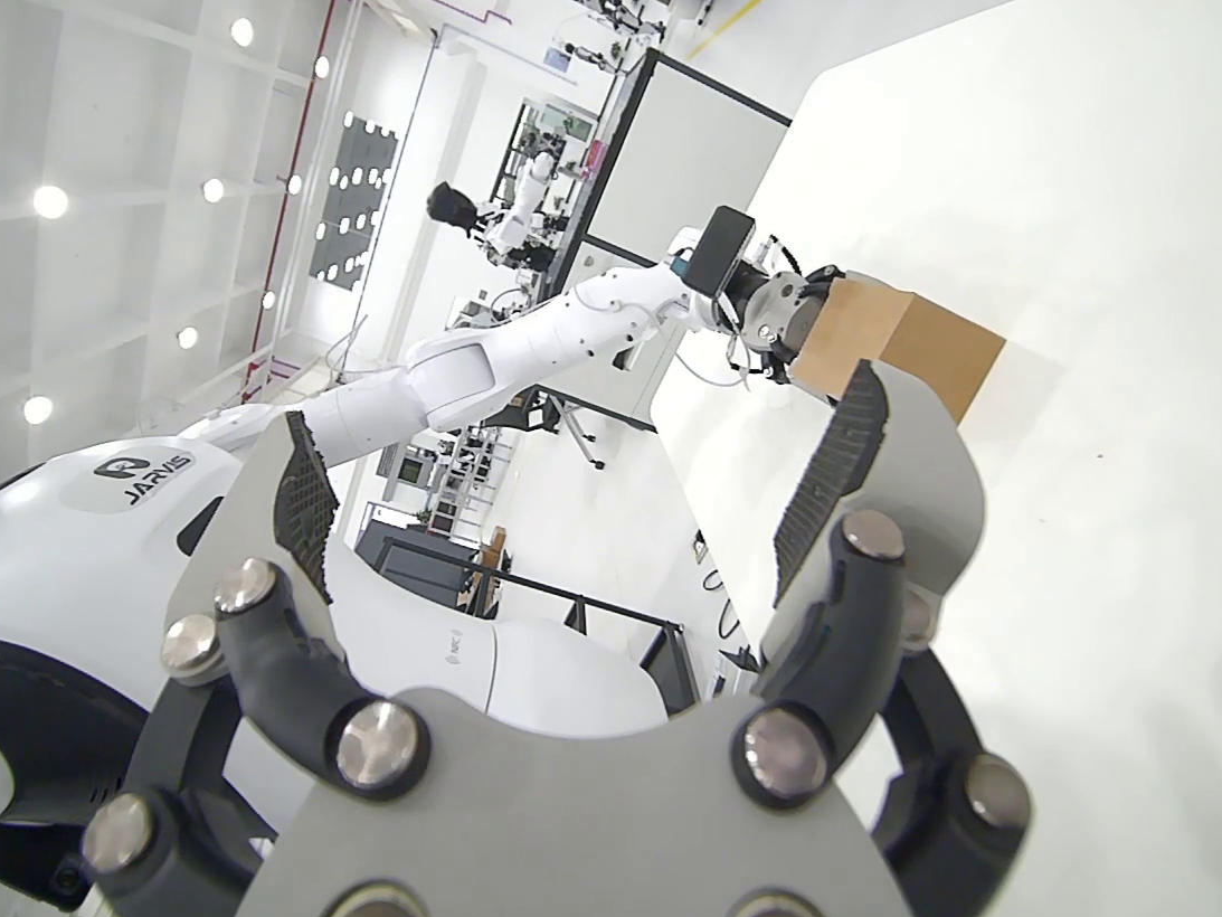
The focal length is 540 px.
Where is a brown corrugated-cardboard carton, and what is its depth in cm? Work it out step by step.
Position in the image: (865, 322)
Edges: (817, 319), (974, 396)
Size in pixels = sqrt((974 - 817)^2 + (396 - 319)^2) = 175 px
Actual size: about 11.6 cm
Distance = focal length * actual size / size in pixels = 540 * 11.6 / 175 = 35.8 cm
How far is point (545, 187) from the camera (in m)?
2.280
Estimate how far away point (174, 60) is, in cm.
388.5
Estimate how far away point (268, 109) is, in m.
5.090
